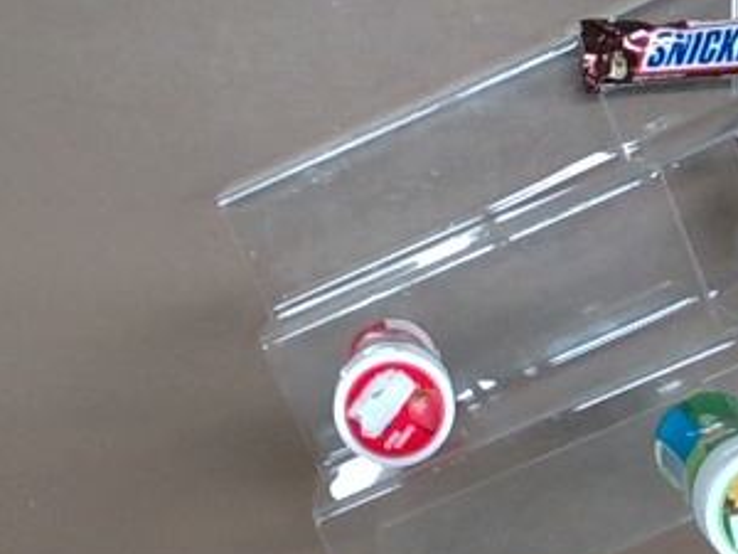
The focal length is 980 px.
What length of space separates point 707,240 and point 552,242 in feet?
0.297

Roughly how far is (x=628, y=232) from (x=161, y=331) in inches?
11.16

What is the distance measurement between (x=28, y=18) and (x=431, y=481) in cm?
34.6

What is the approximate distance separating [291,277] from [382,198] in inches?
2.78

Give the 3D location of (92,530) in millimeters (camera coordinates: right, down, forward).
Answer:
(-169, 156, 609)

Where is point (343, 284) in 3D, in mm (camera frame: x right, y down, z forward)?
(-15, 4, 571)

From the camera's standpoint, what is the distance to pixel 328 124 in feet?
1.852

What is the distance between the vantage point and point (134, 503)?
1.987 feet

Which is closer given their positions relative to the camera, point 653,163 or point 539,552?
point 539,552

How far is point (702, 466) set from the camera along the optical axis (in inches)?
14.08

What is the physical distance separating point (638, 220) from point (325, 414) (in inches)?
8.41

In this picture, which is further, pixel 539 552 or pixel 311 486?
pixel 311 486

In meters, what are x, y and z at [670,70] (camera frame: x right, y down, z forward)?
(0.161, -0.111, 0.515)

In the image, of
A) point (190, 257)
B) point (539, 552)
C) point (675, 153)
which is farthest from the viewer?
point (190, 257)

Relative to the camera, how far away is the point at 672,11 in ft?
1.792

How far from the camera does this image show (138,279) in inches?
22.99

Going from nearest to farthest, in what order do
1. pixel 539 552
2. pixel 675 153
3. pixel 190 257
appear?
pixel 539 552 < pixel 675 153 < pixel 190 257

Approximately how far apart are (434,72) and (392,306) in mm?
136

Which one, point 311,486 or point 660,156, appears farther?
point 311,486

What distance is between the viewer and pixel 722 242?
1.846 ft

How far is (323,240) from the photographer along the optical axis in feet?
1.879

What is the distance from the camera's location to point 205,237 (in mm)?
578

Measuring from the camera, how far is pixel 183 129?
569 millimetres
